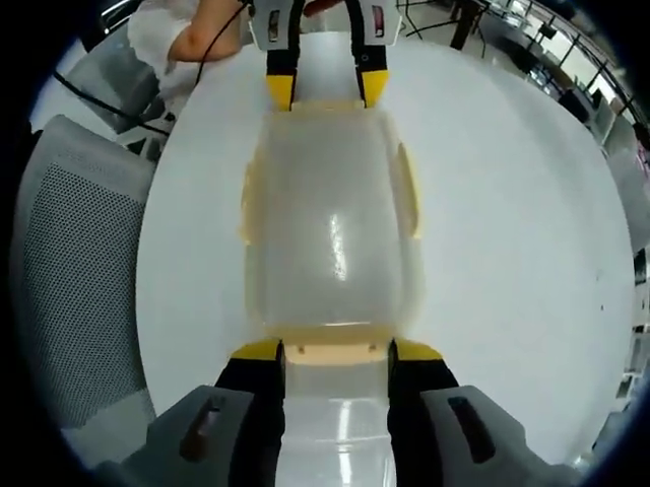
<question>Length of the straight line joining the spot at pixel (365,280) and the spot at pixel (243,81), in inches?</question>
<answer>10.5 inches.</answer>
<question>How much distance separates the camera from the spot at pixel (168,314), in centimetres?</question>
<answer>12.9 centimetres.</answer>
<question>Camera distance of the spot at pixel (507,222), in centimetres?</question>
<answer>14.3 centimetres.</answer>
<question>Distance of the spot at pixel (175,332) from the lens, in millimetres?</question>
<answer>125 millimetres.</answer>
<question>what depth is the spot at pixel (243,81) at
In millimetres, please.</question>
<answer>190 millimetres.</answer>
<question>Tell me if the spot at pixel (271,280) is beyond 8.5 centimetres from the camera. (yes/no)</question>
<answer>Yes.</answer>
